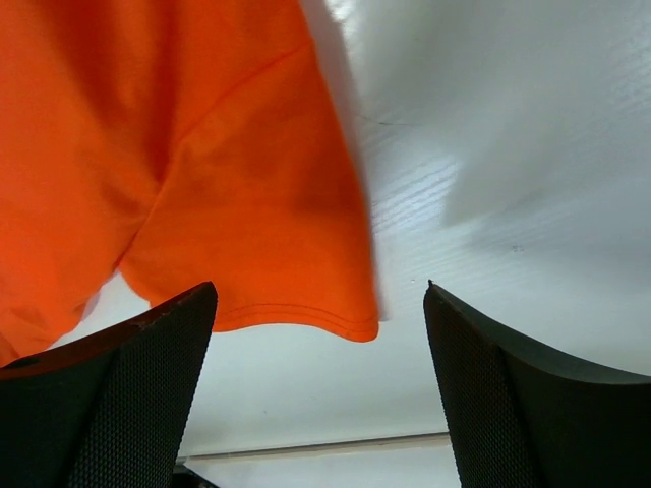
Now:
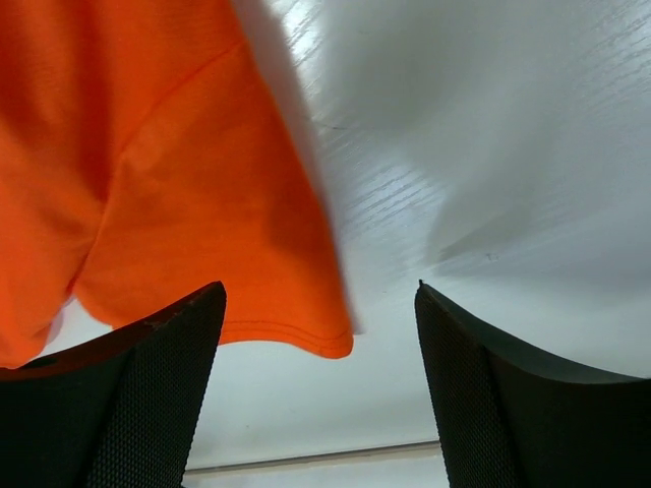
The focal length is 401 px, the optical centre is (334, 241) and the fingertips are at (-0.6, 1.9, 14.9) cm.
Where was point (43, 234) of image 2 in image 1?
[102, 211]
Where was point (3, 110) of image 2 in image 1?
[89, 94]
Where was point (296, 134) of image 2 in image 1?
[347, 127]
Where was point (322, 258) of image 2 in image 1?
[357, 245]
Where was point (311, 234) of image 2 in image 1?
[349, 220]
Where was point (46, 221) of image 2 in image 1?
[107, 198]
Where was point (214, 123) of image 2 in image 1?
[274, 114]
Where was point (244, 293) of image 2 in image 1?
[280, 276]
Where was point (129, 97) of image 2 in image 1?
[199, 87]
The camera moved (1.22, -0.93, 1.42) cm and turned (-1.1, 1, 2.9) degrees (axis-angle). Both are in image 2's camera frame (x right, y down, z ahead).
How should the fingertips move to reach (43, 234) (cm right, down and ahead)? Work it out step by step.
Match in image 1: (102, 211)
Lens distortion: small
Without the rotation = (102, 211) rotated by (1.1, -1, -2.9) degrees = (91, 215)
Disparity in x = 91 - 43 = 48 px
Pixels from centre = 91 - 334 = -243 px
Depth = (focal length * move right - pixels from centre * move ahead) / disparity = (401 * 1.22 - (-243) * 1.42) / 48 = (489.22 - (-345.06)) / 48 = 834.28 / 48 = 17.4 cm
Right of the camera: about -12.8 cm
Down from the camera: about -0.3 cm
From the fingertips = (right, down, depth) - fingertips = (-12.8, -0.3, 17.4) - (-0.6, 1.9, 14.9) = (-12.2, -2.2, 2.5) cm
If I closed now, would that point be between the fingertips? no
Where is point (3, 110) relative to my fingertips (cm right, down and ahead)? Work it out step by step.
Match in image 1: (89, 94)
Lens distortion: small
Without the rotation = (89, 94) rotated by (1.1, -1, -2.9) degrees = (70, 97)
Disparity in x = 70 - 3 = 67 px
Pixels from centre = 70 - 334 = -264 px
Depth = (focal length * move right - pixels from centre * move ahead) / disparity = (401 * 1.22 - (-264) * 1.42) / 67 = (489.22 - (-374.88)) / 67 = 864.1 / 67 = 12.9 cm
Right of the camera: about -10.8 cm
Down from the camera: about -4.3 cm
From the fingertips = (right, down, depth) - fingertips = (-10.8, -4.3, 12.9) - (-0.6, 1.9, 14.9) = (-10.2, -6.2, -2.0) cm
If I closed now, would that point be between the fingertips? no
